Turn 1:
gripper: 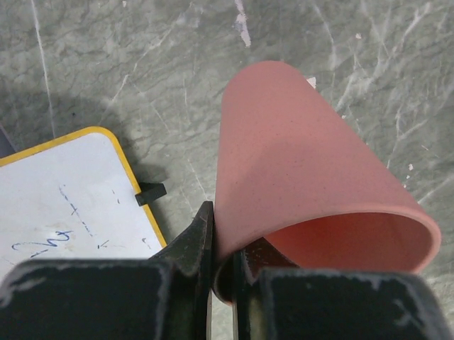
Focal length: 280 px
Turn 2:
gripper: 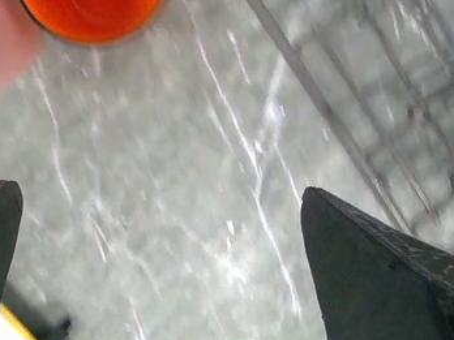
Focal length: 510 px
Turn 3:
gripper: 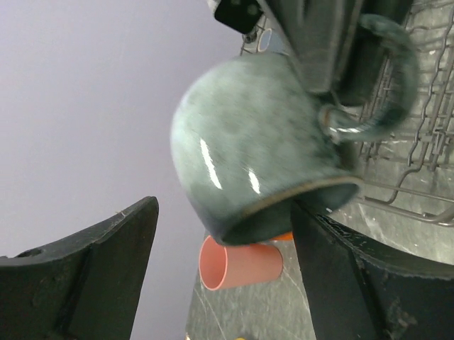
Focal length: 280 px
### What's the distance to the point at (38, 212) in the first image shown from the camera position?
24.8 cm

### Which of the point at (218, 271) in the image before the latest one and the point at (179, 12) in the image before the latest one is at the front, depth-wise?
The point at (179, 12) in the image before the latest one

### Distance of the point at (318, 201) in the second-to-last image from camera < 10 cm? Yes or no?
No

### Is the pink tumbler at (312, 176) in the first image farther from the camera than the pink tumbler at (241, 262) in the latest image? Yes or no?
No

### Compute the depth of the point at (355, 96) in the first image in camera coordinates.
25.6 cm

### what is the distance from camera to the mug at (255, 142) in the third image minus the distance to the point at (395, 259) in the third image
4.4 cm

